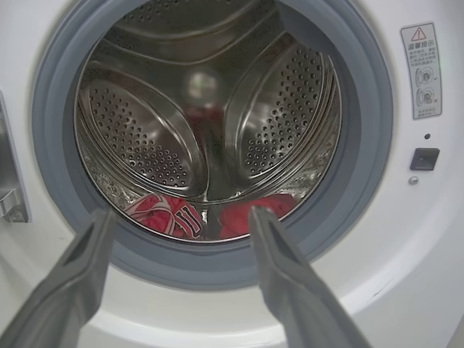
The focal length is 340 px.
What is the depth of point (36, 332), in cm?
7.0
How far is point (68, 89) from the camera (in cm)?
31.2
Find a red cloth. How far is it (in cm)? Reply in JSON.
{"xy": [161, 212], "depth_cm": 57.3}
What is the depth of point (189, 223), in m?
0.585
